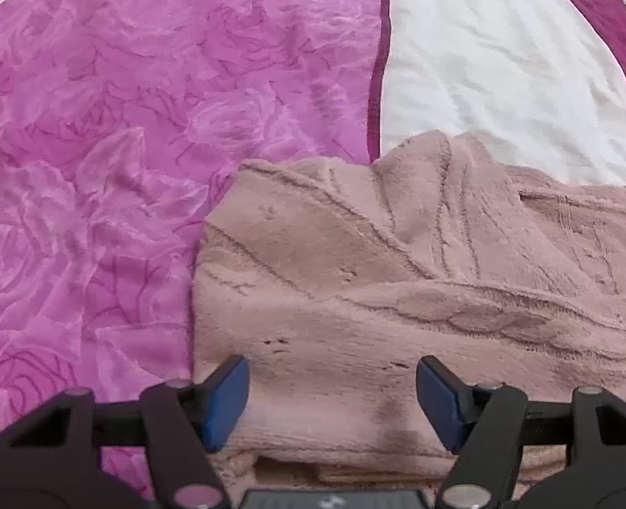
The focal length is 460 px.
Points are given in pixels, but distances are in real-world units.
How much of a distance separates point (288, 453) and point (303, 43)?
12.23 inches

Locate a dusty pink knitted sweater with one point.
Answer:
(449, 275)

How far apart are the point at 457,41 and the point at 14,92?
37.5 cm

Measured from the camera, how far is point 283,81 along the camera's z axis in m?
0.316

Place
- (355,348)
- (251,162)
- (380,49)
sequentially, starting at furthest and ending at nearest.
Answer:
1. (380,49)
2. (251,162)
3. (355,348)

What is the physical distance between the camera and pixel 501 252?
24.2 cm

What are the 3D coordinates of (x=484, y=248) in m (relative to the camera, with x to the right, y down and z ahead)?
(0.095, -0.004, 0.242)

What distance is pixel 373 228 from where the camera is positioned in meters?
0.222

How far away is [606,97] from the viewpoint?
1.243ft

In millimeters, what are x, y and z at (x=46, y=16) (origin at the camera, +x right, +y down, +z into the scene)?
(-240, -210, 317)

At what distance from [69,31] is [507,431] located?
388mm

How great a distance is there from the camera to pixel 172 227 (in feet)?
0.737

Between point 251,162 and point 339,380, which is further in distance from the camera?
point 251,162

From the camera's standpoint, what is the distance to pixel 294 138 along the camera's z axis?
282 mm

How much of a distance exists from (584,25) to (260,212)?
538mm

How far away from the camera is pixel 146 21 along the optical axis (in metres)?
0.312

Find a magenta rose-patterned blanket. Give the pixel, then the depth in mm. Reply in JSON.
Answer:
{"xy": [48, 181], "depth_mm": 230}

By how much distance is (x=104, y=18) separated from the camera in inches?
11.99

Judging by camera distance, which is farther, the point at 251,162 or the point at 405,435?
the point at 251,162
